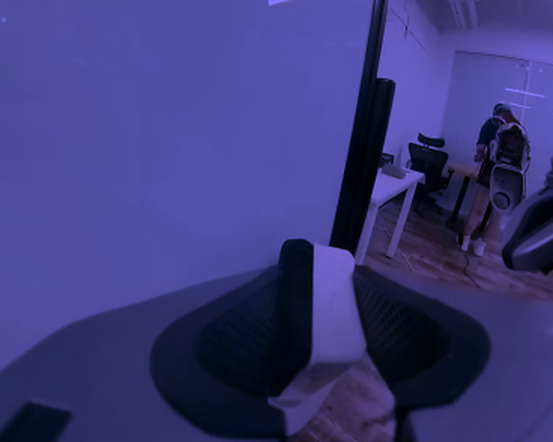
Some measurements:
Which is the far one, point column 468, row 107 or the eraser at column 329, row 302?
It would be point column 468, row 107.
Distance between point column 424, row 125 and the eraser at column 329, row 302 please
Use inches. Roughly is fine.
Close to 133 inches.
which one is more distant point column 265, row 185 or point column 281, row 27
point column 265, row 185
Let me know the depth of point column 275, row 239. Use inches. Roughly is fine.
Roughly 6 inches.
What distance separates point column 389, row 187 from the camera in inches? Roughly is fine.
I'd estimate 46 inches.
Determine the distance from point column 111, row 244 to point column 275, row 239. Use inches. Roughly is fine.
Roughly 4 inches in a straight line.
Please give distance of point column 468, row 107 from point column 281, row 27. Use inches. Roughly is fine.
~141 inches
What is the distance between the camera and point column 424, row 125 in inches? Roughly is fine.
About 99 inches.
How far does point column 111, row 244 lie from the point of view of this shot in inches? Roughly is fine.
Maybe 3 inches.
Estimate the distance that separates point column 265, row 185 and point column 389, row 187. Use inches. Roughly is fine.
My estimate is 49 inches.
